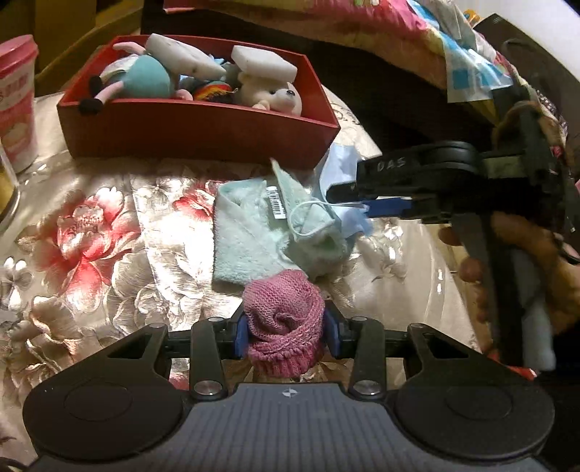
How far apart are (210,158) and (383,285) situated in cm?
22.6

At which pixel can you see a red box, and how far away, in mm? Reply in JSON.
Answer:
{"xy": [195, 127], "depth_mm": 224}

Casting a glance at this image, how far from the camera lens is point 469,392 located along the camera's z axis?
0.050 m

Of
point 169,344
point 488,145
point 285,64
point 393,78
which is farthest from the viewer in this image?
point 488,145

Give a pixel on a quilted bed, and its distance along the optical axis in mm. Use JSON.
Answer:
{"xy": [362, 21], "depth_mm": 388}

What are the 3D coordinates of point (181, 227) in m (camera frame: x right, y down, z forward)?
(-0.094, -0.016, 0.223)

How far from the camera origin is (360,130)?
39.7cm

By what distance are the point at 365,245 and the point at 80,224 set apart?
0.941 ft

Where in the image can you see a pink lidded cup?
(16, 101)

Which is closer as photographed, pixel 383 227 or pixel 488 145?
pixel 383 227

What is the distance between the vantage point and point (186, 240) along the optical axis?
219 millimetres

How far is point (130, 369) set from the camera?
0.060 meters

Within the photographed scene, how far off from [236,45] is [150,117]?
181mm

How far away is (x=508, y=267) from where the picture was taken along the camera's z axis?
0.118 meters

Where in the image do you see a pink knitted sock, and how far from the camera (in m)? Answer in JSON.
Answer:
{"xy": [283, 309], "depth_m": 0.124}

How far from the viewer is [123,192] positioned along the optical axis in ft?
0.703

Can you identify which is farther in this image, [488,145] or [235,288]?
[488,145]

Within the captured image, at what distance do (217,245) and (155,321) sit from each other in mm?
81

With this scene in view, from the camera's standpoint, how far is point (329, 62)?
1.620 ft

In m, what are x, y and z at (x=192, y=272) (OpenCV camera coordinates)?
(-0.079, 0.021, 0.209)

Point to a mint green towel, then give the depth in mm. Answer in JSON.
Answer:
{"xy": [250, 232], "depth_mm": 227}

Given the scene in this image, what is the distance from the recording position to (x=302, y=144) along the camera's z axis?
0.885 ft
